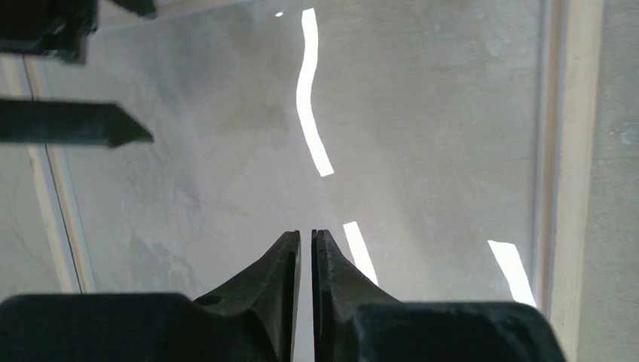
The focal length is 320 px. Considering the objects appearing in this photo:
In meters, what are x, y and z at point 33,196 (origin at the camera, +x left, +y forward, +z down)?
(0.301, 0.332, 0.013)

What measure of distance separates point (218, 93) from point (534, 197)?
0.753ft

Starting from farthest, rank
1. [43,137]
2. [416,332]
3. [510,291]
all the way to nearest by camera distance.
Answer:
[510,291], [43,137], [416,332]

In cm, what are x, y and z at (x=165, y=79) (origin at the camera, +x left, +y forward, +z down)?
(12.7, 25.8, -8.4)

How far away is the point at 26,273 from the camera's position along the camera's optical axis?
363 mm

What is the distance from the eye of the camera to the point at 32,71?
0.966 ft

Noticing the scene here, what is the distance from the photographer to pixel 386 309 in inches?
1.28

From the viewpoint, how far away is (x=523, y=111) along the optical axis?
19.1cm

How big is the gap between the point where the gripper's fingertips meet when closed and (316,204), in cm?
9.5

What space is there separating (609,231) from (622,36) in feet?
0.358

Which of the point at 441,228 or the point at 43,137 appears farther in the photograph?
the point at 441,228

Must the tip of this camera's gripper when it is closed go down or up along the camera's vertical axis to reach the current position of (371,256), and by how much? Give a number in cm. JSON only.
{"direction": "down", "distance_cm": 2.8}

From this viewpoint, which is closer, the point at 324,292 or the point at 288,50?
the point at 324,292

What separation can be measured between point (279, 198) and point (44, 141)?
0.143 m

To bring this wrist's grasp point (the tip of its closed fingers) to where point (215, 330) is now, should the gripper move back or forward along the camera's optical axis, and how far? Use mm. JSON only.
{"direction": "back", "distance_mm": 104}

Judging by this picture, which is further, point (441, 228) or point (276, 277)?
point (441, 228)

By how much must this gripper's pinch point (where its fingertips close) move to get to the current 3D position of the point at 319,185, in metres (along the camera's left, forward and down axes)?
(-0.004, 0.090, -0.024)

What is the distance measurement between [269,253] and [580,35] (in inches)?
7.88

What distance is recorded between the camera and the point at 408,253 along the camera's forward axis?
0.229 meters

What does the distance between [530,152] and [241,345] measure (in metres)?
0.204

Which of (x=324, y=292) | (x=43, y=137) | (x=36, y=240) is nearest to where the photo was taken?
(x=324, y=292)

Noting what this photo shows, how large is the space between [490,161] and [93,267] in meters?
0.378

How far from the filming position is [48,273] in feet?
1.154

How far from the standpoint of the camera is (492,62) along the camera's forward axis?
0.624 ft

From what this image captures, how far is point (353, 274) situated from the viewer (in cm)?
9.3

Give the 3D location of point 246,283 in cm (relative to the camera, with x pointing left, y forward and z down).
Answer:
(2.1, 8.5, 2.6)

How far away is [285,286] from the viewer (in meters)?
0.099
